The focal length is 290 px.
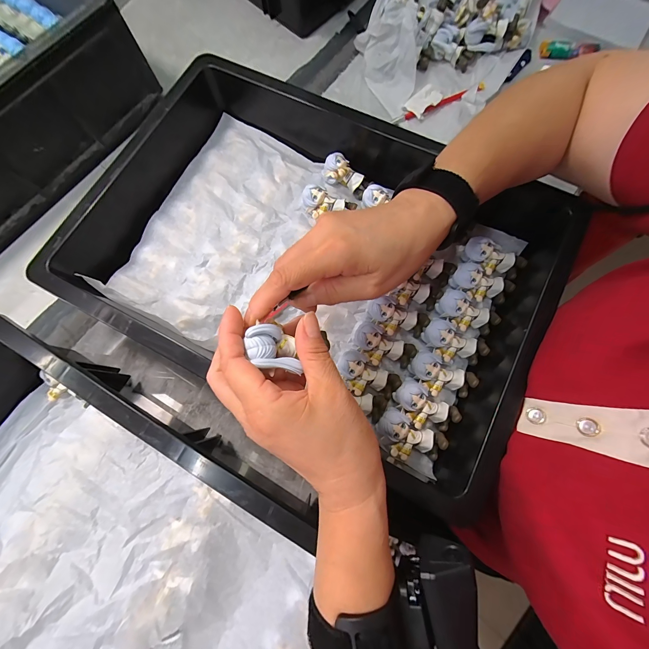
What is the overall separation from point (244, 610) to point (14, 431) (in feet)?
0.960

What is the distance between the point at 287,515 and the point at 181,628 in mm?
162

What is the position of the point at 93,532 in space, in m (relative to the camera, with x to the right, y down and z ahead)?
(-0.211, 0.189, 0.264)

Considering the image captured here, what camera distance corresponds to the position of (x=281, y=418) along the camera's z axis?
0.507 ft

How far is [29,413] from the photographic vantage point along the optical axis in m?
0.308

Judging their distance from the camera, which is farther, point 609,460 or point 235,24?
point 235,24

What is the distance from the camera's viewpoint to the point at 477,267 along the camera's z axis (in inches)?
11.63

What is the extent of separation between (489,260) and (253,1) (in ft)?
1.718

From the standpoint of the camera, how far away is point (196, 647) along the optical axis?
257mm

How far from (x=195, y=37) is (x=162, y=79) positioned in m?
0.083

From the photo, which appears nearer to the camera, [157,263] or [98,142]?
[157,263]

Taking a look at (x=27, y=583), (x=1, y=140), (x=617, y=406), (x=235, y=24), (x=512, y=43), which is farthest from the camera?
(x=235, y=24)

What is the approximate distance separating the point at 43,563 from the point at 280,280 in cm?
33.9

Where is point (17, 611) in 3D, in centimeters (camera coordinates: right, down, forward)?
(-25.7, 24.1, 24.3)

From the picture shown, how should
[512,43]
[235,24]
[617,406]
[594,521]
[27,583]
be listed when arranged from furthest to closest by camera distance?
[235,24] → [512,43] → [27,583] → [617,406] → [594,521]

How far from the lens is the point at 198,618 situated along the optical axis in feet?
0.842

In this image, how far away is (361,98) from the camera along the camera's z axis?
417 millimetres

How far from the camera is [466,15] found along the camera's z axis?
0.363 m

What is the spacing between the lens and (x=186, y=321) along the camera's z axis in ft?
1.039

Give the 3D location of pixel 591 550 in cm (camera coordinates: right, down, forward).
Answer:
(14.5, 12.3, 15.7)

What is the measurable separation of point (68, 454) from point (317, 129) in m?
0.446

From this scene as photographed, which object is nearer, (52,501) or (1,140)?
(52,501)

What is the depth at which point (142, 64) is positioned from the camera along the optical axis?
1.224 feet
